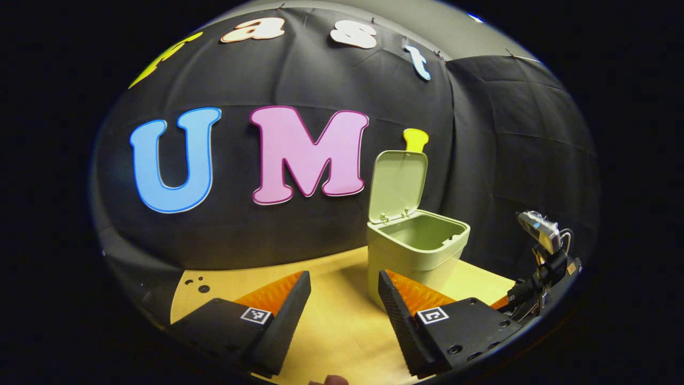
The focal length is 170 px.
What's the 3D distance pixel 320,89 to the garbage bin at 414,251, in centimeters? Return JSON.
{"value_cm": 53.7}
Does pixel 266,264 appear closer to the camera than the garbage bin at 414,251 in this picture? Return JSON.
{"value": false}
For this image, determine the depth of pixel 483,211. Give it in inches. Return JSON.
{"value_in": 26.7}
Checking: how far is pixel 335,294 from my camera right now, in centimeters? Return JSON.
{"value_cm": 43.7}
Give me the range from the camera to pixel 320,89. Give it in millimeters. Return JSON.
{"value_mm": 422}
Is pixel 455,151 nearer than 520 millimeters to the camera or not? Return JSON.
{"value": false}
